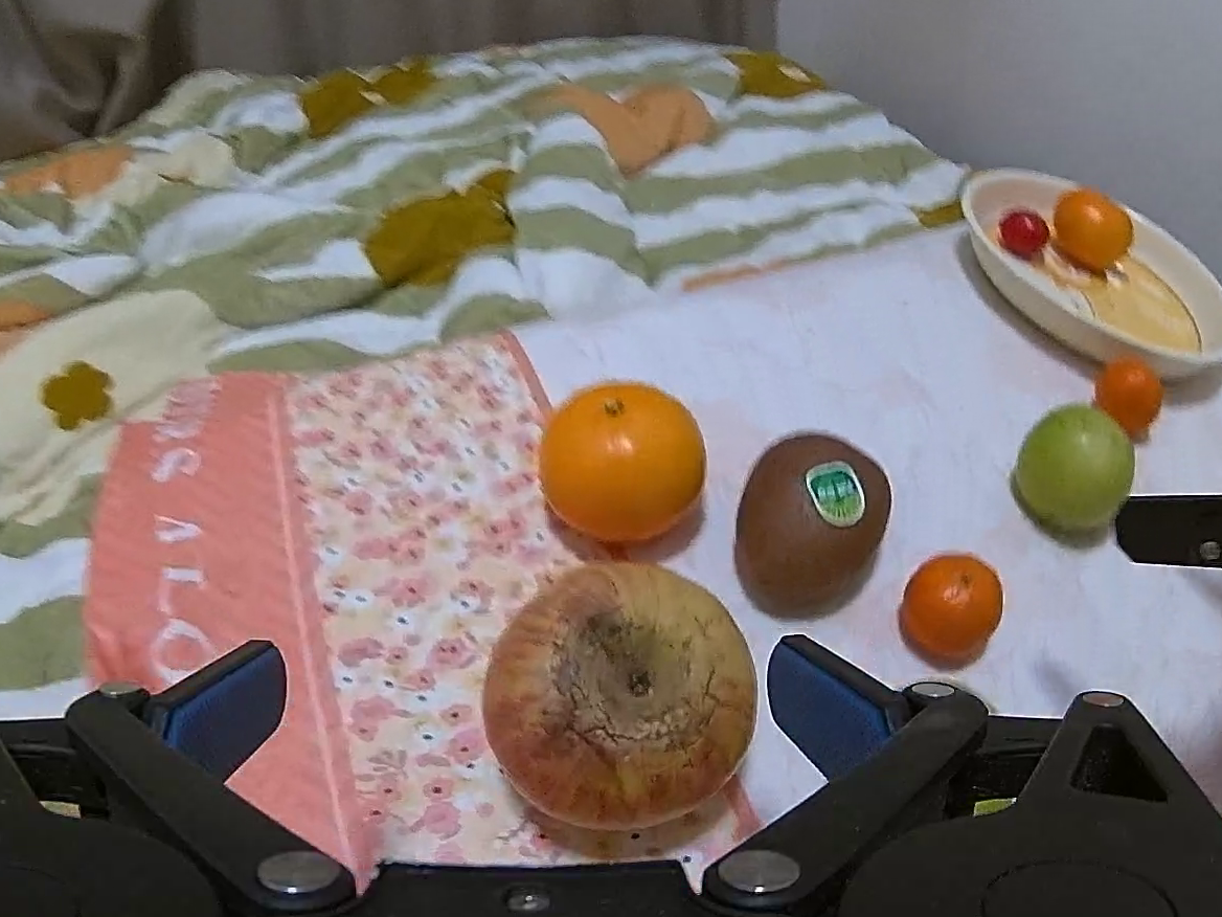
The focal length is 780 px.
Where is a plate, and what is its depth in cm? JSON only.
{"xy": [992, 196], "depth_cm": 41.7}
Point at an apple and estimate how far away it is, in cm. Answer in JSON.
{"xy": [1073, 474], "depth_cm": 24.7}
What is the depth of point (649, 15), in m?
1.375
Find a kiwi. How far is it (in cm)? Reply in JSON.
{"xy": [812, 517], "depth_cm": 23.5}
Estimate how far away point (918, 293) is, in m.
0.382
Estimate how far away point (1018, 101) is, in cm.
86.4
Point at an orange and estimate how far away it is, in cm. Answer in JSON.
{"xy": [620, 461], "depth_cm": 25.1}
